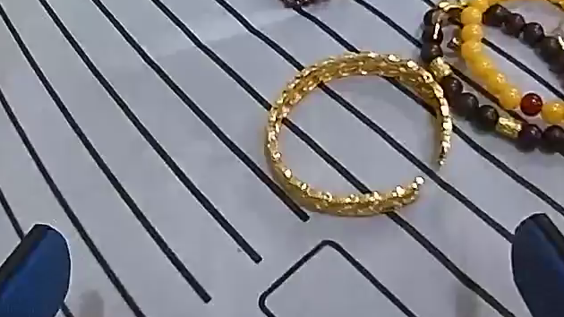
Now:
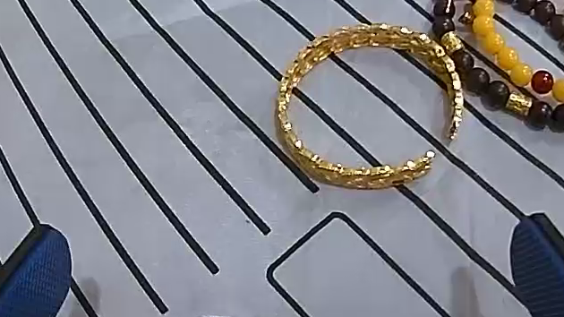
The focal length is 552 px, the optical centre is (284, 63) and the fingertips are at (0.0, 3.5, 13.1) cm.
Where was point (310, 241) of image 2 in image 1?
[301, 269]
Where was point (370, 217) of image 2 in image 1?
[361, 244]
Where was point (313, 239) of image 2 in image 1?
[305, 267]
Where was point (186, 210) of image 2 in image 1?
[179, 241]
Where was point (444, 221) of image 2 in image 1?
[435, 247]
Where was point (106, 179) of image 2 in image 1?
[99, 210]
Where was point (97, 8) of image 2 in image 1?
[89, 42]
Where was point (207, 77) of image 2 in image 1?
[197, 108]
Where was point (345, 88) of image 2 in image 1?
[334, 117]
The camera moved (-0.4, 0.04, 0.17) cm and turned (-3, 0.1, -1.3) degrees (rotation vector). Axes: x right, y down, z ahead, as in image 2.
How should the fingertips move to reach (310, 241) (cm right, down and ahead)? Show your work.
Same point in image 1: (301, 269)
Lens distortion: small
With the camera's turn undone = (301, 269) rotated by (3, -0.1, 1.3) degrees = (295, 237)
Disparity in x = 295 - 310 = -15 px
Pixels from centre = 295 - 284 = 11 px
Depth = (focal length * move right - pixels from centre * move ahead) / disparity = (552 * (-0.4) - 11 * 0.17) / (-15) = (-220.8 - 1.87) / (-15) = -222.67 / (-15) = 14.8 cm
Right of the camera: about 0.7 cm
Down from the camera: about 5.0 cm
Offset = (right, down, depth) - fingertips = (0.7, 5.0, 14.8) - (0.0, 3.5, 13.1) = (0.7, 1.5, 1.7) cm
Would the fingertips close on that exact spot? no
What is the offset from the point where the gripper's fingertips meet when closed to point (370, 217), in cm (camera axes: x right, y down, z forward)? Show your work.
Same point in image 1: (361, 244)
Lens distortion: small
With the camera's turn undone = (361, 244) rotated by (3, -0.1, 1.3) degrees = (355, 214)
Disparity in x = 355 - 370 = -15 px
Pixels from centre = 355 - 284 = 71 px
Depth = (focal length * move right - pixels from centre * move ahead) / disparity = (552 * (-0.4) - 71 * 0.17) / (-15) = (-220.8 - 12.07) / (-15) = -232.87 / (-15) = 15.5 cm
Right of the camera: about 2.5 cm
Down from the camera: about 4.5 cm
Offset = (right, down, depth) - fingertips = (2.5, 4.5, 15.5) - (0.0, 3.5, 13.1) = (2.5, 1.0, 2.4) cm
Would the fingertips close on that exact spot? no
